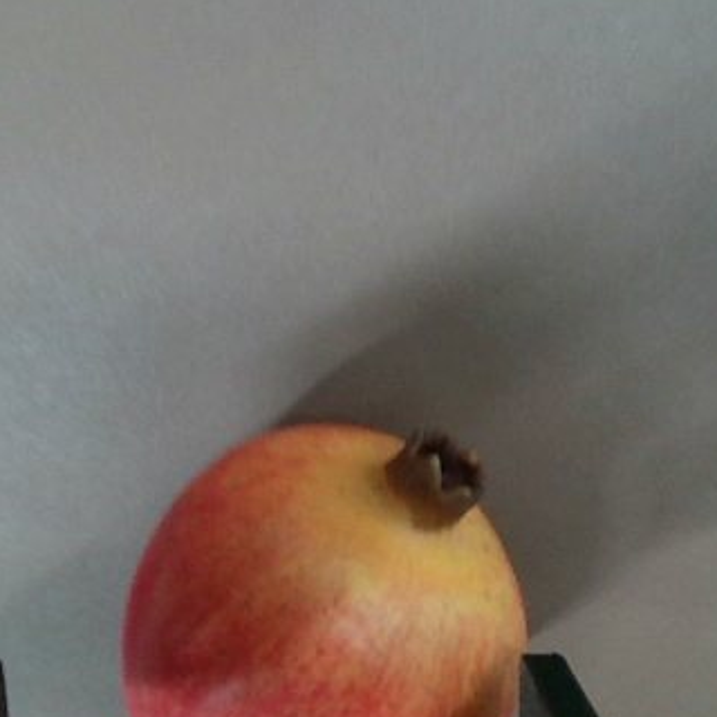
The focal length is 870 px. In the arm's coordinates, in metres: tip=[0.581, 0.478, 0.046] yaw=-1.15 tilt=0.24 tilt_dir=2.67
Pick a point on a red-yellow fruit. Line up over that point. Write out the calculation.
Red-yellow fruit: at (321, 646)
Going straight down, the gripper lands at: (264, 670)
Offset right in the image ≈ 0.014 m
Offset up in the image ≈ 0.019 m
Image right, in the arm's axes = (cos(yaw), sin(yaw)) = (cos(-1.15), sin(-1.15)) = (0.408, -0.913)
Image up, in the arm's axes = (-sin(yaw), cos(yaw)) = (0.913, 0.408)
Move = offset right * image right + offset up * image up = 0.014 * (0.408, -0.913) + 0.019 * (0.913, 0.408) = (0.023, -0.005) m
Goal = tip + move = (0.581, 0.478) + (0.023, -0.005) = (0.604, 0.473) m
Distance to move = sqrt(0.023^2 + (-0.005)^2) = 0.024 m
Lined up to begin with (within 0.02 m)? 0.024 >= 0.02, so no
